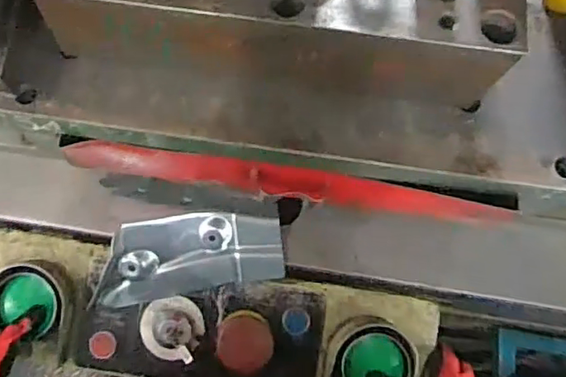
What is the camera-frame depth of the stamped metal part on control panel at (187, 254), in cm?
61.0
